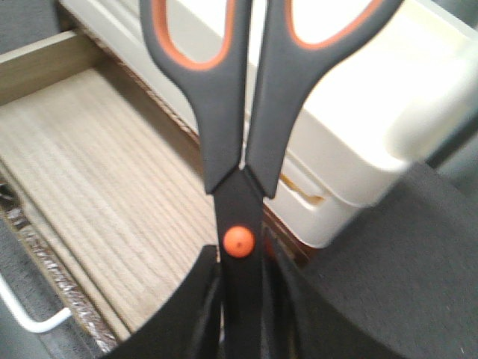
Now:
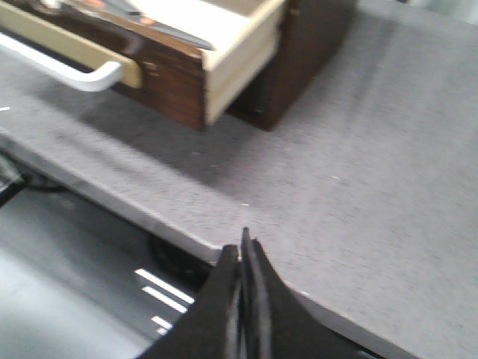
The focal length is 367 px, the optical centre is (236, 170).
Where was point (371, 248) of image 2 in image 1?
out of view
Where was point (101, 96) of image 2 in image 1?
hidden
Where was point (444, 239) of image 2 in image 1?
out of view
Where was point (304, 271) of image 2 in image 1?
out of view
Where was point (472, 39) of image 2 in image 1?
out of view
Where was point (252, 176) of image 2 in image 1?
out of view
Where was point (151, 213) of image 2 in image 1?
out of view
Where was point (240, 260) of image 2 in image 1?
on the gripper
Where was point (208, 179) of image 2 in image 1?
out of view
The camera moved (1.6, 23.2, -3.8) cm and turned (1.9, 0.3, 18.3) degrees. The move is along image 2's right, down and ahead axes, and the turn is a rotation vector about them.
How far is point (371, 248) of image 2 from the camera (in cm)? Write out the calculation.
Same point in image 1: out of view, so can't triangulate
Depth ≈ 37.7 cm
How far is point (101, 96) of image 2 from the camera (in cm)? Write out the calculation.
Same point in image 1: hidden, so can't triangulate
Depth ≈ 49.8 cm
